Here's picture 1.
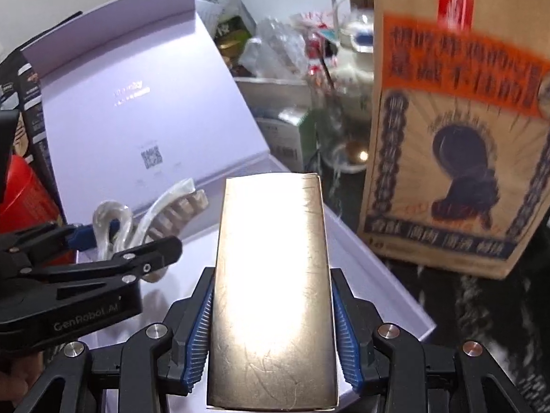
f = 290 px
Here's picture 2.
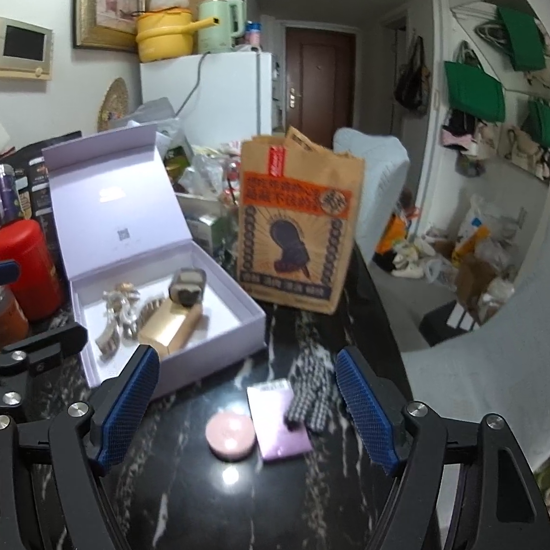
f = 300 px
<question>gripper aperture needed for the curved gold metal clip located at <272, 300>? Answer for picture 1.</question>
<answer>0.044 m</answer>
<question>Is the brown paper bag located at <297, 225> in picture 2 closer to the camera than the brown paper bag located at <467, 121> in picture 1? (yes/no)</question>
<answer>no</answer>
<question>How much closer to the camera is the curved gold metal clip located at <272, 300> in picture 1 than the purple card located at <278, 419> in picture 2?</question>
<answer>0.175 m</answer>
